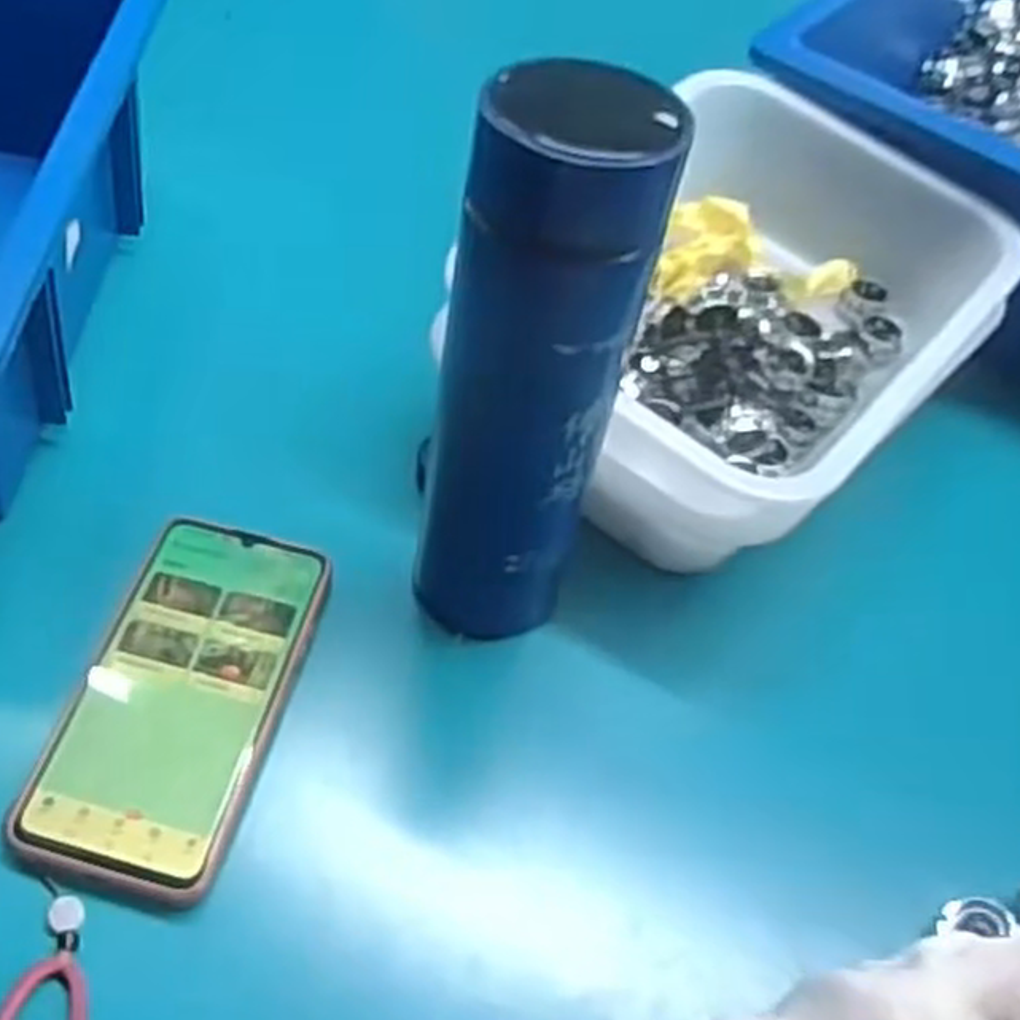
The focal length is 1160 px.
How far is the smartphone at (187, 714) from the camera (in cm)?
46.1
